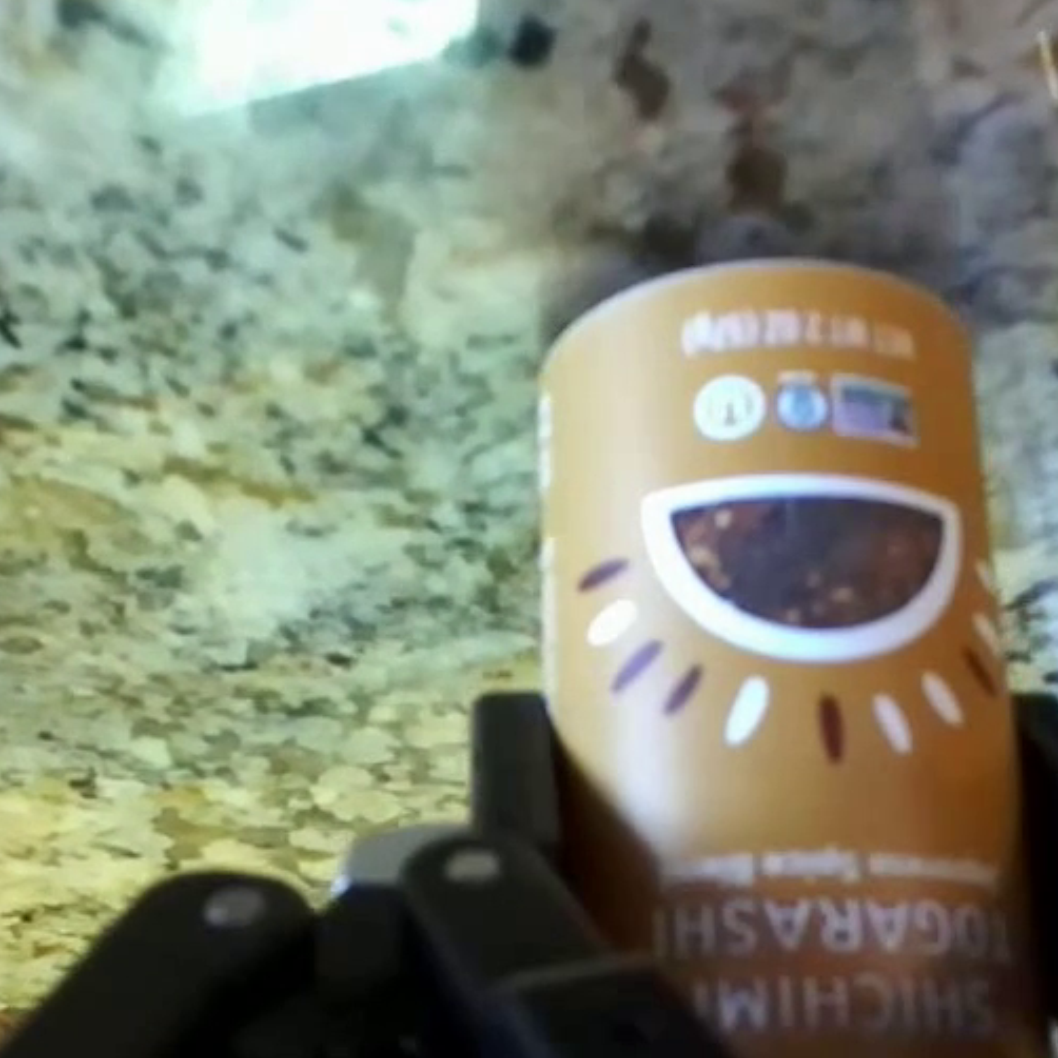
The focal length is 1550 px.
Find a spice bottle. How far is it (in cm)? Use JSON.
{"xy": [791, 595], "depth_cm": 14.4}
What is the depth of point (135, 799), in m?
0.308
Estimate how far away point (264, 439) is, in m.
0.201
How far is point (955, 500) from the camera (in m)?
0.154
